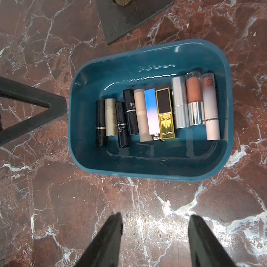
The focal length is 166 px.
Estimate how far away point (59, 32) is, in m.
0.388
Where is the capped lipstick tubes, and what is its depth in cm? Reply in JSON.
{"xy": [152, 111], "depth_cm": 27.1}
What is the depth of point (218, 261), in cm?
6.1
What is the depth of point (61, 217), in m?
0.354
